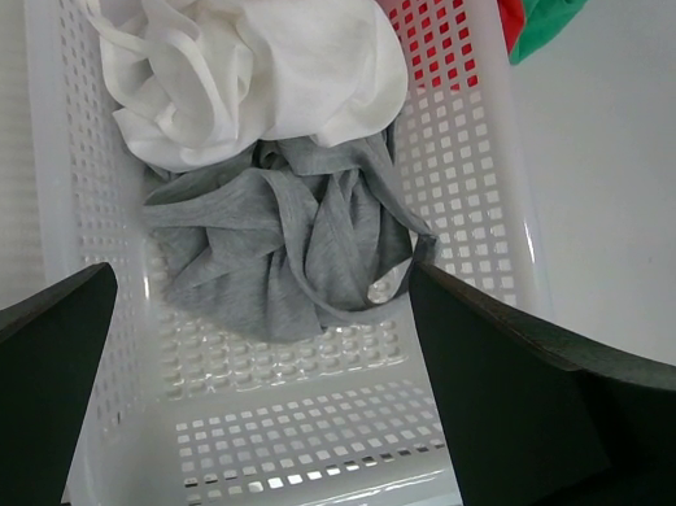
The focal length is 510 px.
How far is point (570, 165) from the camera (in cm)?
43.0
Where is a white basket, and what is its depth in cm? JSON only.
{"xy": [209, 423], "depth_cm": 31.9}
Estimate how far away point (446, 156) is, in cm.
33.7
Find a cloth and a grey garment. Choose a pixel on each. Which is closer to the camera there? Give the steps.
Cloth: pixel (251, 30), depth ≈ 24.7 cm
Grey garment: pixel (279, 235), depth ≈ 31.4 cm
Compare the depths: 24.7 < 31.4
Closer: cloth
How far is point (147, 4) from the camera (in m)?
0.298
